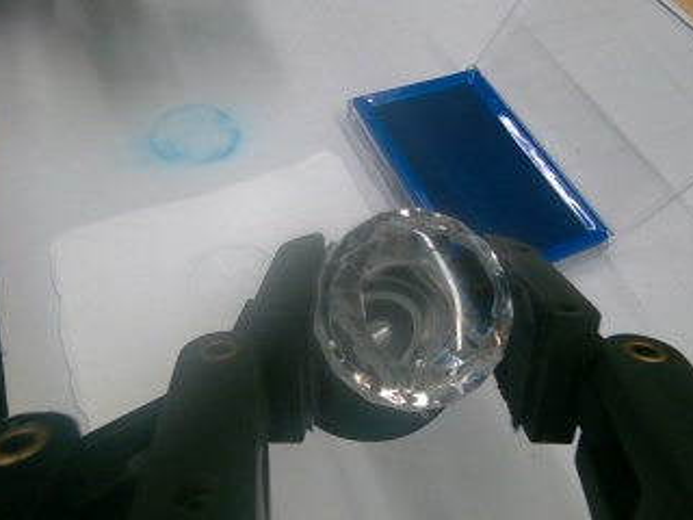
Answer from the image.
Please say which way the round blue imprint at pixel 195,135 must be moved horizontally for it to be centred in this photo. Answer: Right.
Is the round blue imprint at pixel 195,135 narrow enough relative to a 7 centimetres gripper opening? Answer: Yes.
